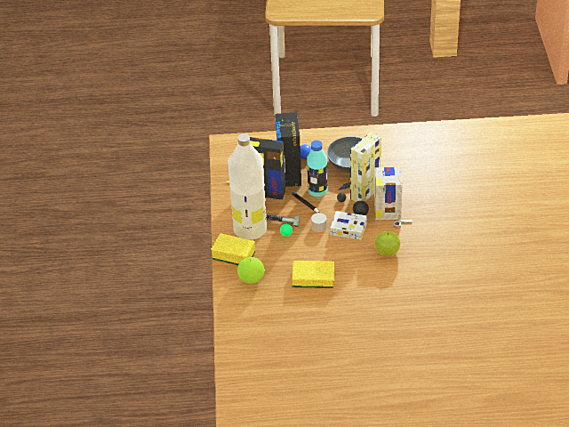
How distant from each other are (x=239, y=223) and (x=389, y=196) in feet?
1.298

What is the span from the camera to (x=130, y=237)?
4.863m

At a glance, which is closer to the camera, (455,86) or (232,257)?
(232,257)

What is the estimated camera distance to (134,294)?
4658mm

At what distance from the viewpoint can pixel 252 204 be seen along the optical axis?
136.45 inches

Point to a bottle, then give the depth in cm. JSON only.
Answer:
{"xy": [316, 170], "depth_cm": 359.7}

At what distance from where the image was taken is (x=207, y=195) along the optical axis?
16.450 feet

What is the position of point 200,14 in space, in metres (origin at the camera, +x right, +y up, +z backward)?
(-0.361, 0.854, -5.855)

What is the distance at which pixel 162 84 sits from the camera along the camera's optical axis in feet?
18.076

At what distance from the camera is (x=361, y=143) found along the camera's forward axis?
3.542 m

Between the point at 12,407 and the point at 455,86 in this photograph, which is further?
the point at 455,86

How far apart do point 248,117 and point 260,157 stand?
1.932m

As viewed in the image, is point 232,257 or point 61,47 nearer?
point 232,257

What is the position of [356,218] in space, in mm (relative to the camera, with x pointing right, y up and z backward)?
(189, -13, -3556)

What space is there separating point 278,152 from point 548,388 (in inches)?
36.52

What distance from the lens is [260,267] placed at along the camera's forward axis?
3.405 meters

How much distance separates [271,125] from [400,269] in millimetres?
1932

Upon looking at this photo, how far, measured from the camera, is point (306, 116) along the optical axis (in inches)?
209.68
